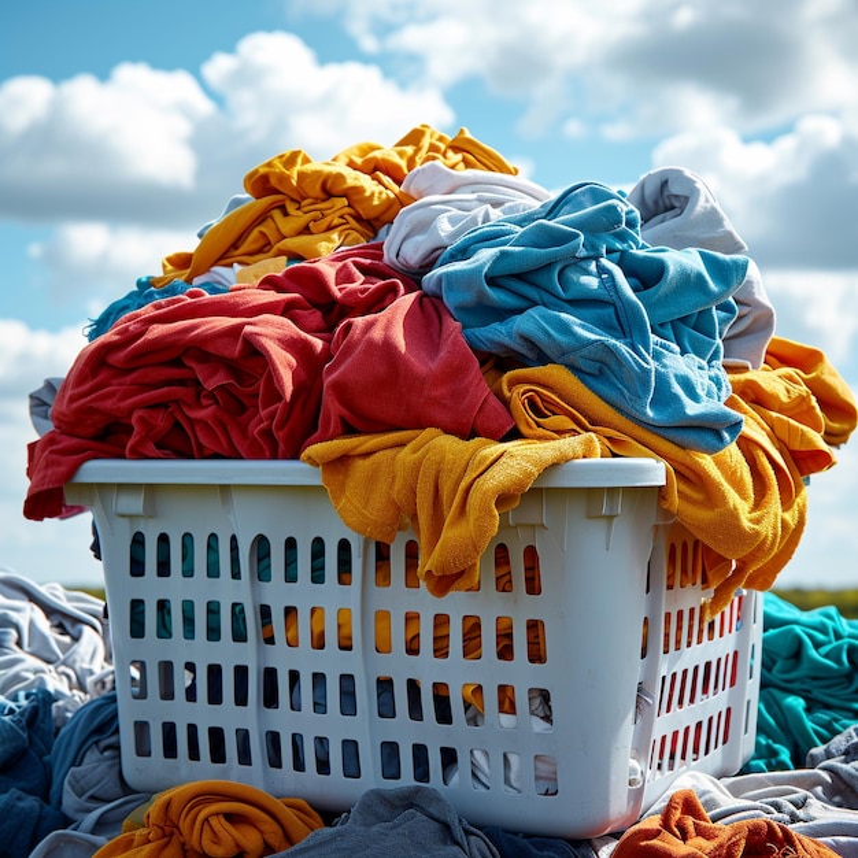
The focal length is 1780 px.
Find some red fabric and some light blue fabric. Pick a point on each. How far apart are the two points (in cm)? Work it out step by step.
Red fabric: at (262, 372), depth ~ 173.2 cm
Light blue fabric: at (603, 309), depth ~ 167.7 cm
Difference across the image ~ 33.2 cm
Depth difference = 173.2 - 167.7 = 5.5 cm
Straight-line distance = sqrt(difference across the image**2 + depth difference**2) = sqrt(33.2**2 + 5.5**2) = 33.7 cm
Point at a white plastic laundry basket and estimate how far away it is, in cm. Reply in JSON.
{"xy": [417, 662], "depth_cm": 166.4}
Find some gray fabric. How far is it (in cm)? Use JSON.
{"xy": [396, 828], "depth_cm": 156.8}
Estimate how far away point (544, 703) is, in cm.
165.3
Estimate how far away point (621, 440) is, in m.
1.62
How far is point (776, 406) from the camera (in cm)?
183.1
